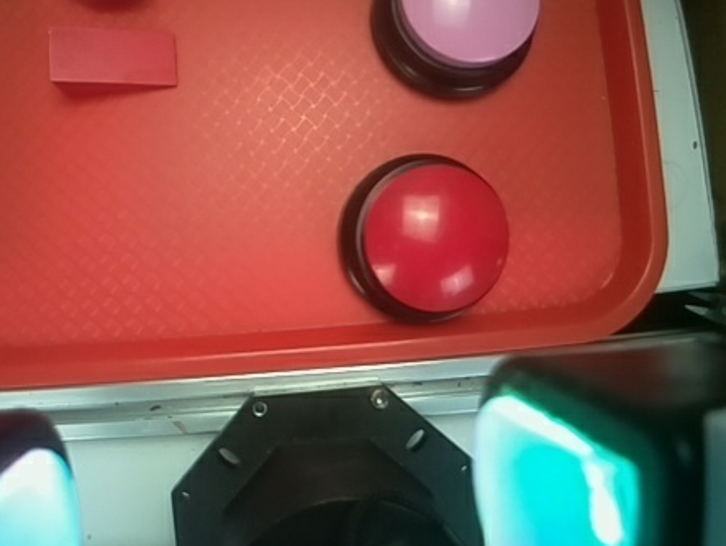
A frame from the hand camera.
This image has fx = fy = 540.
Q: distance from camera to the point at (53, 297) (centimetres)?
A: 27.6 cm
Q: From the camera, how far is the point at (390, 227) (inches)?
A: 11.1 in
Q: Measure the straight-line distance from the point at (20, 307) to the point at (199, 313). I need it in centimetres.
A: 9.9 cm
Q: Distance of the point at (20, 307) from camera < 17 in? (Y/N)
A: Y
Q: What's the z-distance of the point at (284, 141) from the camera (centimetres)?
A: 30.1 cm
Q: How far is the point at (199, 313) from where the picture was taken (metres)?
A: 0.293 m
